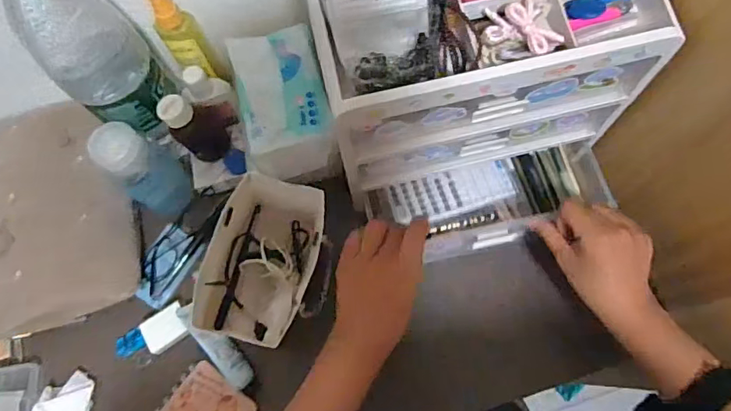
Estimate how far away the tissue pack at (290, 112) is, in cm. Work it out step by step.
Endpoints: (272, 32), (300, 182)
Real size ≈ 15.7 cm
Size in the image = √((300 - 272)² + (182 - 32)²) = 153 px
Focal length ≈ 510 px
Depth = focal length · real size / size in the image = 510 · 15.7 / 153 = 52.3 cm
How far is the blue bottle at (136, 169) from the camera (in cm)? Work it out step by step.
Endpoints: (99, 126), (186, 209)
Real size ≈ 13.1 cm
Size in the image = √((186 - 99)² + (209 - 126)²) = 120 px
Depth = focal length · real size / size in the image = 510 · 13.1 / 120 = 55.7 cm
